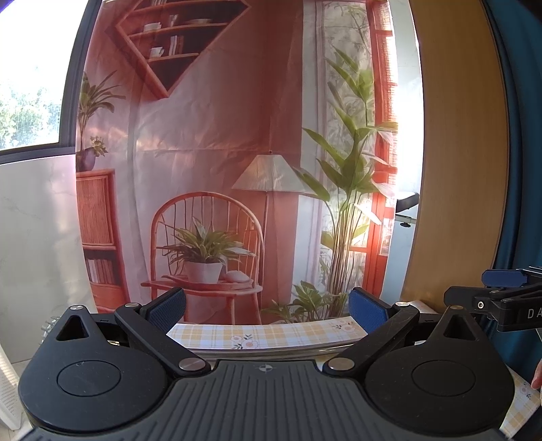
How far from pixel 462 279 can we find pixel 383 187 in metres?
0.441

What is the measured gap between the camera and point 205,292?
35.59 inches

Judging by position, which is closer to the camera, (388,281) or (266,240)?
(266,240)

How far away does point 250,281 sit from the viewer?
35.83 inches

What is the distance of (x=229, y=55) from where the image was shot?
69.7 cm

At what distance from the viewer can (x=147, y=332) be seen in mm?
74

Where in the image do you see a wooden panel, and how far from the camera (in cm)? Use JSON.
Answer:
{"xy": [461, 170], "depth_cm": 60.0}

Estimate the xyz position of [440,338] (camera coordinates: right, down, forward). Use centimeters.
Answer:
(5.7, 3.6, 6.2)

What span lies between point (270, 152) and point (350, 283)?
1.872ft

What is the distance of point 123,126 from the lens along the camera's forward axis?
0.728 m

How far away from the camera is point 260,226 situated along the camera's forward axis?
2.819ft

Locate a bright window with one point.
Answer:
(30,75)

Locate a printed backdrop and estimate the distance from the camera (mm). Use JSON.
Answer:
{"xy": [217, 136], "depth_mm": 769}

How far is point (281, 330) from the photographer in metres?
0.617

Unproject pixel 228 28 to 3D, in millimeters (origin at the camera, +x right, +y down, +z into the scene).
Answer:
(-129, -692, 667)

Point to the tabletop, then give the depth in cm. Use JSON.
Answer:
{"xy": [271, 334], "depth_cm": 60.0}

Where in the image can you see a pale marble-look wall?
[37, 231]

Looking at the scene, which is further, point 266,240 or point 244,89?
point 266,240

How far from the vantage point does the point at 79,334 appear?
0.073 m

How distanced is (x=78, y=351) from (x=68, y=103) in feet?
4.635

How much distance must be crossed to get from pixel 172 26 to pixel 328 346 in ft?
3.618
